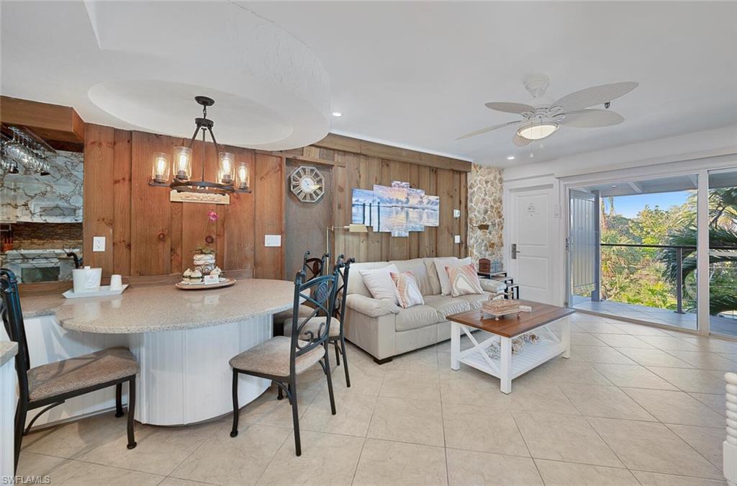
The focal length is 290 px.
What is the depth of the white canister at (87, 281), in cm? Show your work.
Opposite edges: (72, 279), (101, 279)
True size ≈ 20.4 cm
Size in pixels = 101 - 72 = 29 px
Depth = focal length · true size / size in pixels = 290 · 20.4 / 29 = 204.0 cm
